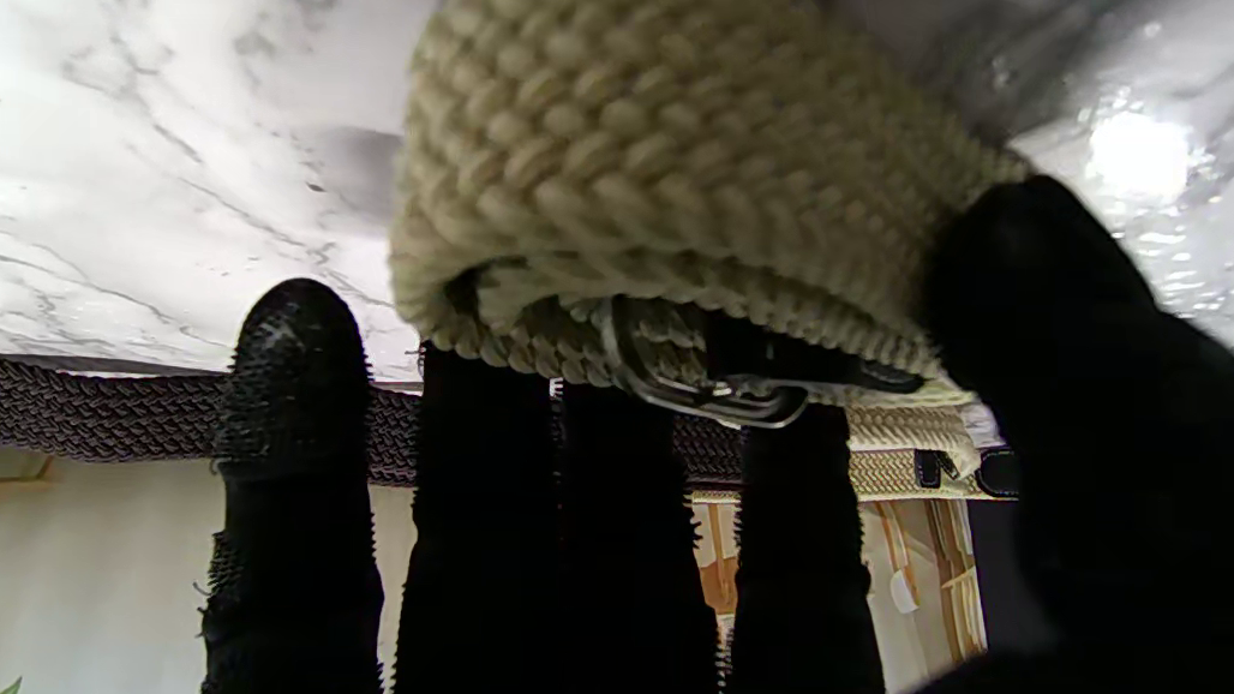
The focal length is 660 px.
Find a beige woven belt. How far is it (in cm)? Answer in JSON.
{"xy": [686, 167], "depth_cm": 6.0}
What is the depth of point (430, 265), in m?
0.071
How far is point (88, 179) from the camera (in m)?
0.109
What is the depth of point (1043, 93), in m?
0.089
